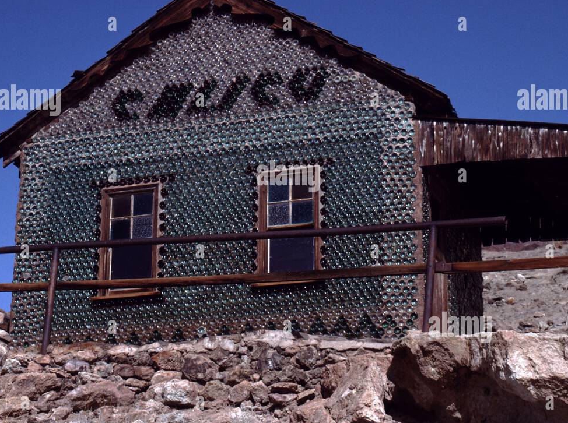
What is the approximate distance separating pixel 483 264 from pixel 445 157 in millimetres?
3721

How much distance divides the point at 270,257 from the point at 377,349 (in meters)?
3.95

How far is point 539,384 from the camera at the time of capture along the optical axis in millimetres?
9168

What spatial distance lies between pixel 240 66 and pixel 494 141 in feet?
14.2

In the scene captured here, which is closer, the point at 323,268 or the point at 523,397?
the point at 523,397

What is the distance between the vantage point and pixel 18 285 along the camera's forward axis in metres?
13.2

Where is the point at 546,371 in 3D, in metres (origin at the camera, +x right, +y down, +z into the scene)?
(2.34, 1.43, 9.15)

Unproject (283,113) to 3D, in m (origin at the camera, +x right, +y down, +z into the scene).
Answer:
(0.00, -1.50, 15.68)

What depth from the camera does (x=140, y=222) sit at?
16.1m

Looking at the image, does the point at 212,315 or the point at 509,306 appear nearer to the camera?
the point at 212,315

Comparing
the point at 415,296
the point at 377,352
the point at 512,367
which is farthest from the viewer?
the point at 415,296

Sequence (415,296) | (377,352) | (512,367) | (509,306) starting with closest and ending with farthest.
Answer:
(512,367) < (377,352) < (415,296) < (509,306)

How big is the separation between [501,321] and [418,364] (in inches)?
710

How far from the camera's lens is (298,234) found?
39.0 feet

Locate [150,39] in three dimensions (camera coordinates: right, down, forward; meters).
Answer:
(-2.22, -2.85, 16.99)

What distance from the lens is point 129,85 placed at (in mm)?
16869

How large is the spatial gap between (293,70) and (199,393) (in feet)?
20.1

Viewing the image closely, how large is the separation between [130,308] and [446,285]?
4.88m

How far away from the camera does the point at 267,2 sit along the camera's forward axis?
53.5ft

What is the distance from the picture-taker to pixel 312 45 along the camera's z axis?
15946mm

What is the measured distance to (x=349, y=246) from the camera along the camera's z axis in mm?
14657

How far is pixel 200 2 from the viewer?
55.4 feet

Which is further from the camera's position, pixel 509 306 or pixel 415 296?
pixel 509 306
